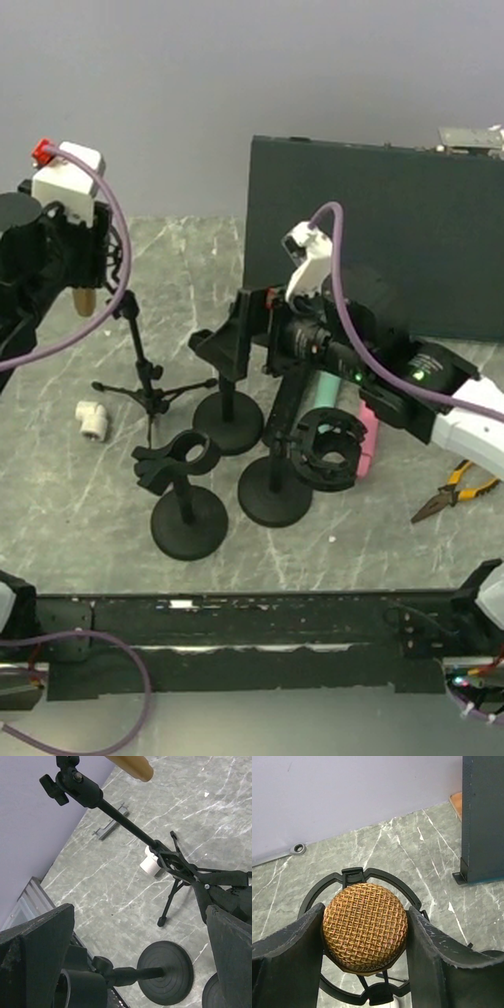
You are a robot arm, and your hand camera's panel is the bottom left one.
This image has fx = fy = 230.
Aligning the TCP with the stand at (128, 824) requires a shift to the left.
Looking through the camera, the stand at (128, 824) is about 250 millimeters away.
